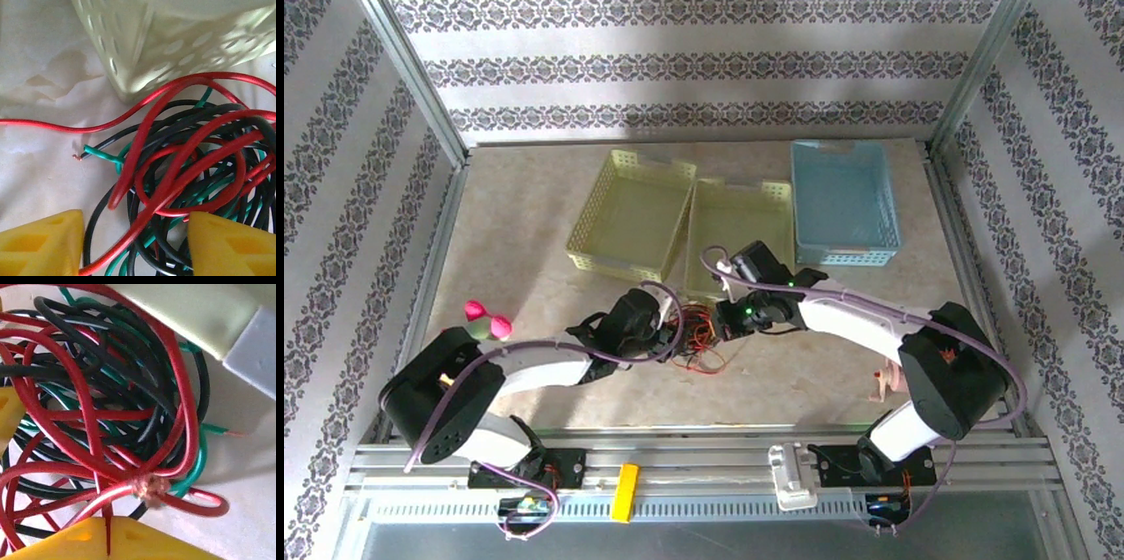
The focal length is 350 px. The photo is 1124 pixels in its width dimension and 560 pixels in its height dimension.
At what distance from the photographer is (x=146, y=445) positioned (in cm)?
13.4

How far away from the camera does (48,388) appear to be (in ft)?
0.459

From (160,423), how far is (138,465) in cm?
1.7

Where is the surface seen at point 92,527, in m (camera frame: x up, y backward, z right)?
(-0.025, -0.084, -0.011)

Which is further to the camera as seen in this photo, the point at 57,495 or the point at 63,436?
the point at 57,495

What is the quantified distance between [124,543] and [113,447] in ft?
0.191

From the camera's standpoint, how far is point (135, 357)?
0.431ft

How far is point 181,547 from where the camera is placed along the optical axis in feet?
0.248

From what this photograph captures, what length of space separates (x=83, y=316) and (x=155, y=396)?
0.146ft

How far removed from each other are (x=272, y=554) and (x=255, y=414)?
54mm

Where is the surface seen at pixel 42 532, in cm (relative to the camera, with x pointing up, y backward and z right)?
(-4.8, -15.1, -4.2)

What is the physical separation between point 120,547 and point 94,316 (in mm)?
95

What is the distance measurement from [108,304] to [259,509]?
106 mm

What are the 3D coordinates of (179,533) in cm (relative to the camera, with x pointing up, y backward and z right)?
(-4.8, -15.5, 1.8)

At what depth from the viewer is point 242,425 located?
0.140 meters

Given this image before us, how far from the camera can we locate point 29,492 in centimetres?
15.2

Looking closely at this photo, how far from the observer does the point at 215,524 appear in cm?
14.9

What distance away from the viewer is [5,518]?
0.117 metres

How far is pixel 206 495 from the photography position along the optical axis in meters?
0.147

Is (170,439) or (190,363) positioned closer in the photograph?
(170,439)
